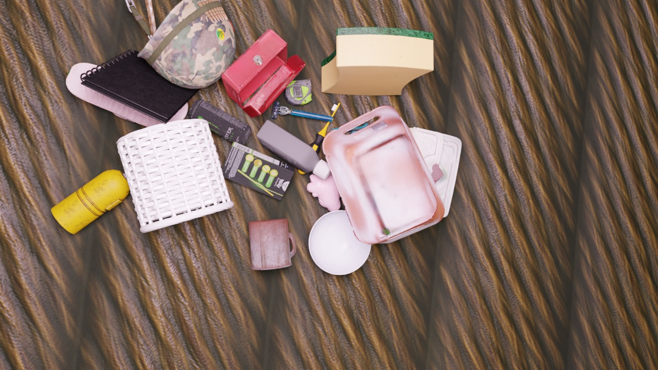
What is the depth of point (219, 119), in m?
1.022
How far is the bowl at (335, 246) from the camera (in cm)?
108.7
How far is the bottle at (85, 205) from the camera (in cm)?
98.4
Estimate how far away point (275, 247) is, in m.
1.010
